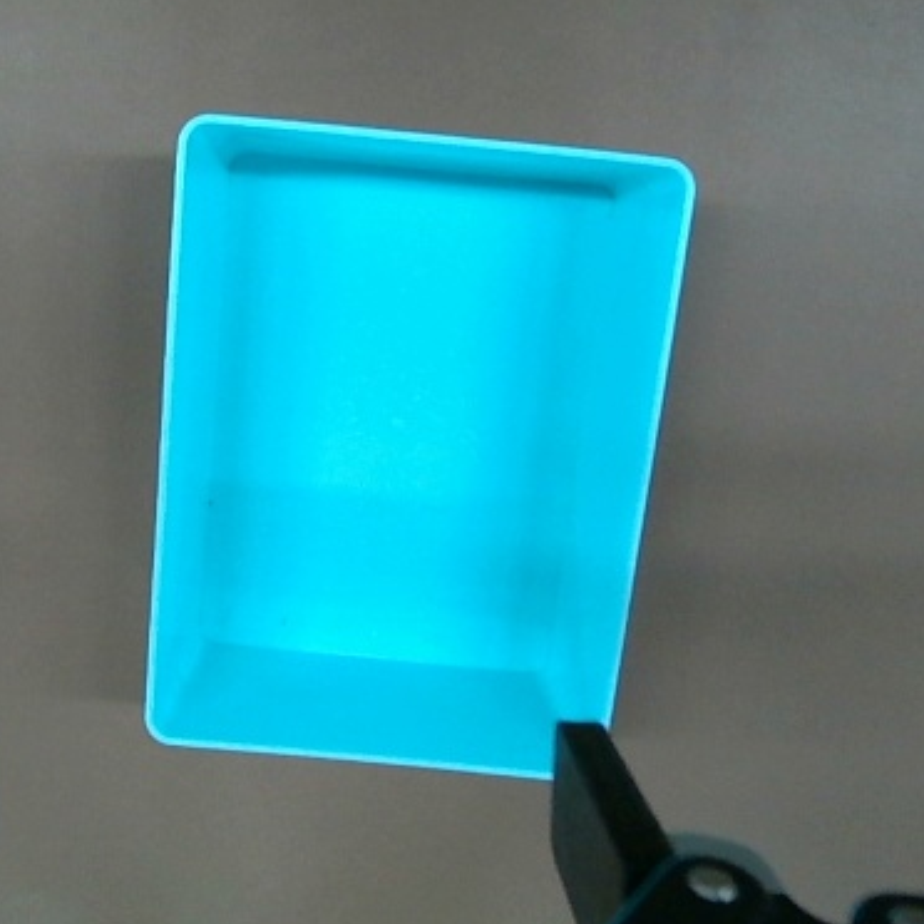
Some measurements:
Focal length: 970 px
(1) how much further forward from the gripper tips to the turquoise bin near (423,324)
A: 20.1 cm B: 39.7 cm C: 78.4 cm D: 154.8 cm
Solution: B
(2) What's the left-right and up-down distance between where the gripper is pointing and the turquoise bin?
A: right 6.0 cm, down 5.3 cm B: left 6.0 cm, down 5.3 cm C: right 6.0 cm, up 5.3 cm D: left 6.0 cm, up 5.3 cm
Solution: C
